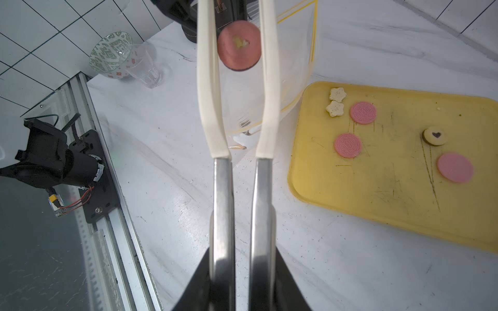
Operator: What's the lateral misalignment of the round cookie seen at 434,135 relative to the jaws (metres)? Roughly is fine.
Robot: Right: 0.31 m.
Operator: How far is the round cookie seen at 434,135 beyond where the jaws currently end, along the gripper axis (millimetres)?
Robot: About 206 mm.
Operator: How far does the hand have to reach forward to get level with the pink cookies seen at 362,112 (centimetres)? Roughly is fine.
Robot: About 25 cm.
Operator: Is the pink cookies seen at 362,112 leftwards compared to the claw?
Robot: No.
